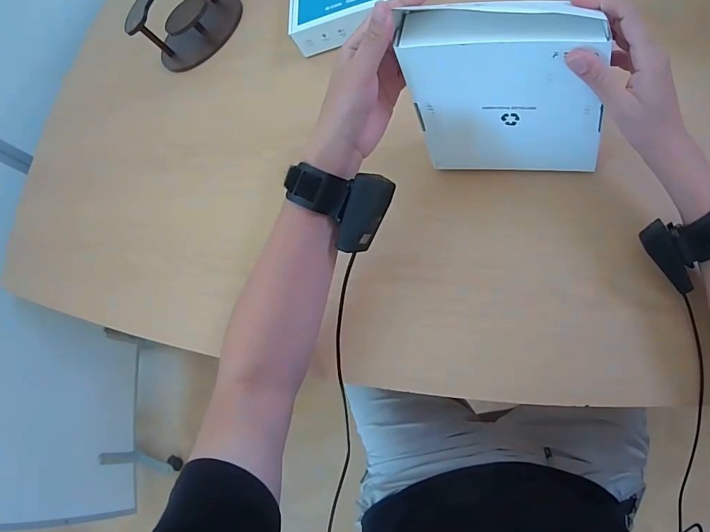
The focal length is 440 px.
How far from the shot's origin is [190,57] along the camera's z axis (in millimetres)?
692

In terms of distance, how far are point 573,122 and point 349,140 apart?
20.4 centimetres

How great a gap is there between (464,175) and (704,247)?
25.9 cm

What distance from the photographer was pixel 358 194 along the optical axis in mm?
363

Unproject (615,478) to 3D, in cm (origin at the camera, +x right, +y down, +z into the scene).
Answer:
(34.6, 29.1, 45.9)

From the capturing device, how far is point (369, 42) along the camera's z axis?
12.28 inches

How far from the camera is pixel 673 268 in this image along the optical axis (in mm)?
321

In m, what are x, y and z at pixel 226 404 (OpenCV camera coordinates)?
(-0.112, 0.124, 0.363)

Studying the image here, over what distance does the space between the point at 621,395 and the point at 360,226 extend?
11.98 inches

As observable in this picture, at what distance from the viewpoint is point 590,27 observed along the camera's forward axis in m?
0.26

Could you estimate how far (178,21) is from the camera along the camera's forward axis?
657 millimetres

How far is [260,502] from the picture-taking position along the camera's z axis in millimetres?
306

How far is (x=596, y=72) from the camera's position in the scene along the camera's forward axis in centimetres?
26.9

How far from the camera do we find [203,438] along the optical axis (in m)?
0.34

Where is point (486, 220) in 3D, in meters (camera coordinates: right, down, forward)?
(0.134, -0.045, 0.429)

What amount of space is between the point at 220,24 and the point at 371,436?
29.65 inches

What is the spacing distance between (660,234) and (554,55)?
0.19 m

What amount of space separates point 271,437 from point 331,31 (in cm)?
50.5
